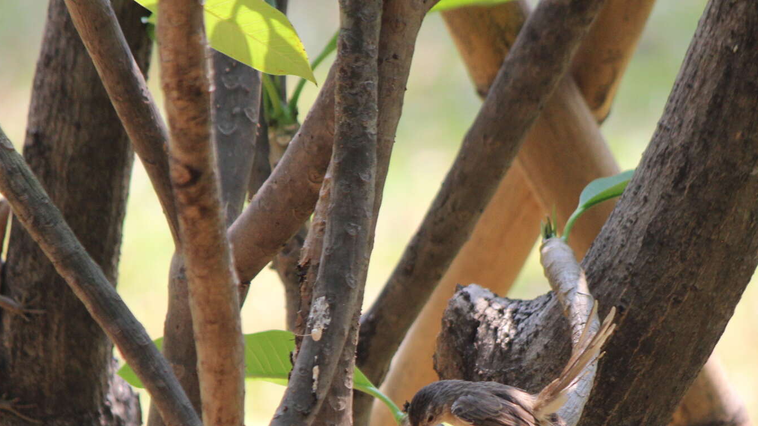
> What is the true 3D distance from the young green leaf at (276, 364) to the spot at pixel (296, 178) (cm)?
8.2 centimetres
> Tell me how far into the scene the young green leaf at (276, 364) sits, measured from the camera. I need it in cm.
57.2 centimetres
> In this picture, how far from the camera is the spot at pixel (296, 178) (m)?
0.524 metres
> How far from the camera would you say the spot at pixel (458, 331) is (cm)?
61.3 centimetres
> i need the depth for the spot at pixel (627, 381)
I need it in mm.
569 millimetres
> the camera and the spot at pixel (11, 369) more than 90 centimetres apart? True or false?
false
